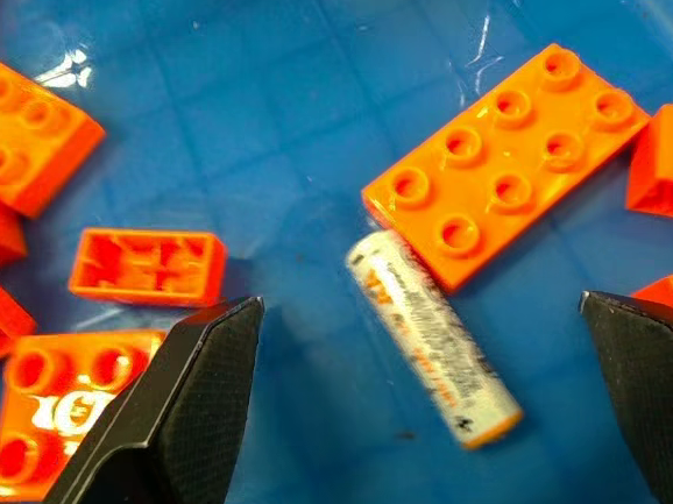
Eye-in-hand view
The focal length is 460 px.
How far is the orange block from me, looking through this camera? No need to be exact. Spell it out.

Eleven centimetres

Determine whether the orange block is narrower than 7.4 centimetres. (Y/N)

Y

